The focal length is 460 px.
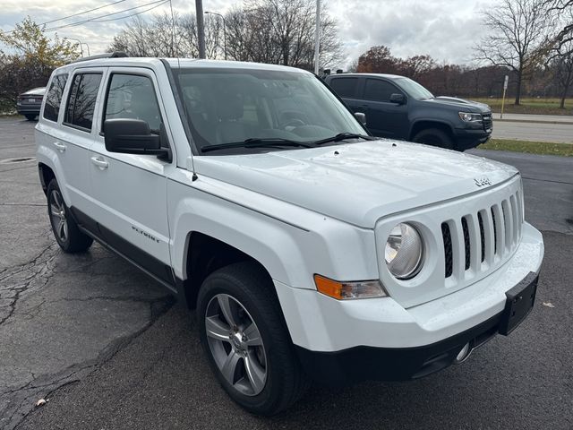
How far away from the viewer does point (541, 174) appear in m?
9.48

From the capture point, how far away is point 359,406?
261 cm

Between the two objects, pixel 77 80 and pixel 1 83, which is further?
pixel 1 83

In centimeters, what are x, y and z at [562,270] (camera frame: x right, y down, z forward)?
(276, 55, 455)

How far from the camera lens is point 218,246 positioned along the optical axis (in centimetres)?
267

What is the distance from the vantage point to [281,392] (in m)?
2.26

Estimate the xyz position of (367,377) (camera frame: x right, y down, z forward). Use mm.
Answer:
(360, 721, 2021)

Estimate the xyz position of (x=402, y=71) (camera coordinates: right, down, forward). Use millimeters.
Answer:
(12970, -16075, 50938)

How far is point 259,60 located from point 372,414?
130 ft

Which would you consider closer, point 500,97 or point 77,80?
point 77,80

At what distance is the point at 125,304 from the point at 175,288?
110cm

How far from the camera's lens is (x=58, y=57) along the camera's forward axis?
30922 millimetres

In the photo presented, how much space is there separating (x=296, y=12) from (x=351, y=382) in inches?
1663

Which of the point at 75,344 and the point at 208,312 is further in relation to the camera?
the point at 75,344

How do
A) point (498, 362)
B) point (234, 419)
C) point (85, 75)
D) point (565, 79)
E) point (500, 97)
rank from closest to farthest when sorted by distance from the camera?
1. point (234, 419)
2. point (498, 362)
3. point (85, 75)
4. point (565, 79)
5. point (500, 97)

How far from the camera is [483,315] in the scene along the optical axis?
6.89ft

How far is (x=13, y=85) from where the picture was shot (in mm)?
26156

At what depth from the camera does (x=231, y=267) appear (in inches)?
96.4

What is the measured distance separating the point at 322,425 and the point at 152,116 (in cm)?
222

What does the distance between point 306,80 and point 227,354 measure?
2.39 metres

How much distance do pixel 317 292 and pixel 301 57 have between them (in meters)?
42.0

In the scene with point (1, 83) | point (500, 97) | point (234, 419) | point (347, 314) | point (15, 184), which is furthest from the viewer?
point (500, 97)

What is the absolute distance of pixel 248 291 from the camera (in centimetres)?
226
